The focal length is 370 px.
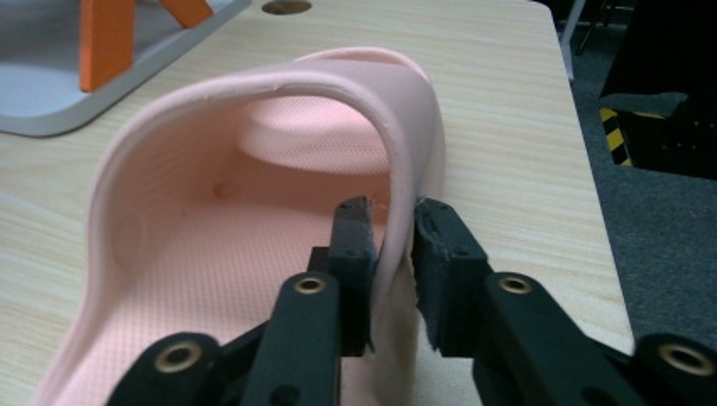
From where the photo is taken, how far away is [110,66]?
222 mm

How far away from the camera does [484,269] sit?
2.77 inches

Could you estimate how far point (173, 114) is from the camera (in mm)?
83

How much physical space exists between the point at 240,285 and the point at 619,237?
111.5cm

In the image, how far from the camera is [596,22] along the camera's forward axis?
1.79 meters

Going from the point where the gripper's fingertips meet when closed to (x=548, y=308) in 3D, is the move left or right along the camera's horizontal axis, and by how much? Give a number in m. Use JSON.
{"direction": "right", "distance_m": 0.023}

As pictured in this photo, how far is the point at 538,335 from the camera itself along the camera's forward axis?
0.06m

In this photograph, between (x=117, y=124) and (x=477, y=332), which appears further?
(x=117, y=124)

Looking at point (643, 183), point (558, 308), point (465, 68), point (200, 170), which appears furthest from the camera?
point (643, 183)

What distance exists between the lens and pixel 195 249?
0.13 metres

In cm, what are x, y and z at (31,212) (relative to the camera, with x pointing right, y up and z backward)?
(-14.9, -0.4, -16.6)

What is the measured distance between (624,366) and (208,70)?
282mm

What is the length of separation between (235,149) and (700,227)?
50.22 inches

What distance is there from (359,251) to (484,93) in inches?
7.93

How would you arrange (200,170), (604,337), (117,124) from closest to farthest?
(604,337) → (200,170) → (117,124)

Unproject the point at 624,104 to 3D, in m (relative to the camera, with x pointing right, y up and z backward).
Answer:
(1.000, 0.369, -1.366)

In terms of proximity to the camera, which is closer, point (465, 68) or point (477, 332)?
point (477, 332)

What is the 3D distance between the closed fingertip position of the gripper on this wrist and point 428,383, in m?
0.05

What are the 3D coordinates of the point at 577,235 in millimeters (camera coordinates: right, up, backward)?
(94, -14, -156)

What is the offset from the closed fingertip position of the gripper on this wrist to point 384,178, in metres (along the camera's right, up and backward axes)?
(0.004, 0.018, -0.066)

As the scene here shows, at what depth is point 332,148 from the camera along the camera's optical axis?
18.8 cm

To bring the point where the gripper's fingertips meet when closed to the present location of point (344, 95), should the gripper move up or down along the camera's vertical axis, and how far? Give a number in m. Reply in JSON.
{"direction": "up", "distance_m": 0.029}

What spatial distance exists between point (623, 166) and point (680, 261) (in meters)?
0.36

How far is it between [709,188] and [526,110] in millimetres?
1274

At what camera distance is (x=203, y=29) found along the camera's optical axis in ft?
0.99

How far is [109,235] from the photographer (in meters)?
0.10

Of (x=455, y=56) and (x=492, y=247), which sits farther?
(x=455, y=56)
